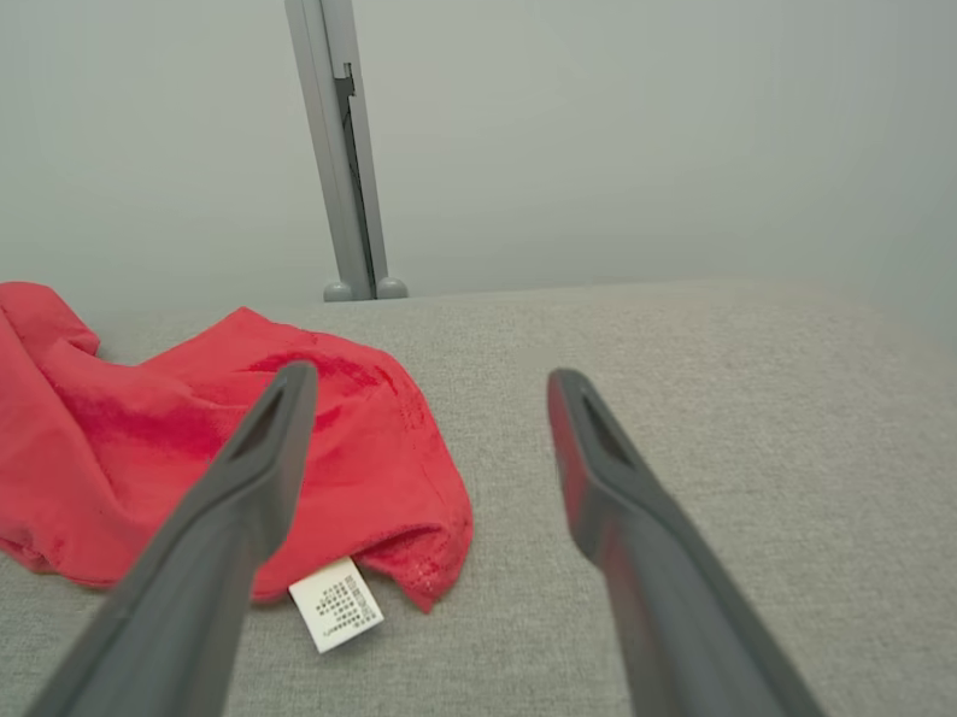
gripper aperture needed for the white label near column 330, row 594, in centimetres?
Roughly 2.5 centimetres
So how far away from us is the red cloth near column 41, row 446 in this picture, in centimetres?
Roughly 26.6 centimetres
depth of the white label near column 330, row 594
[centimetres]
Roughly 22.2 centimetres
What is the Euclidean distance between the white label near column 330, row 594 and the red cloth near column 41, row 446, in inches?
Roughly 6.1 inches
